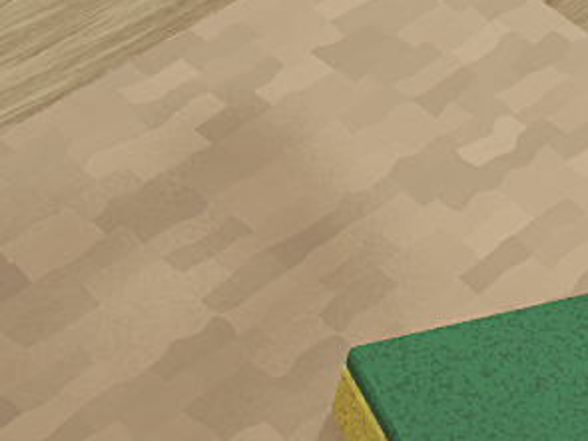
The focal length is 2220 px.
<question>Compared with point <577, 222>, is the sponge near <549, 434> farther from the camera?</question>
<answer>No.</answer>
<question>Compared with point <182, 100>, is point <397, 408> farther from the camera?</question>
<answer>No.</answer>
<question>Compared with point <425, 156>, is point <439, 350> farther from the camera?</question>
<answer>No.</answer>
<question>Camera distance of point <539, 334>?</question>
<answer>Around 24.0 inches.</answer>
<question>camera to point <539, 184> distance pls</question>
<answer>Around 27.2 inches.</answer>
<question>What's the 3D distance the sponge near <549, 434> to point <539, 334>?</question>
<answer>Around 1.4 inches.</answer>
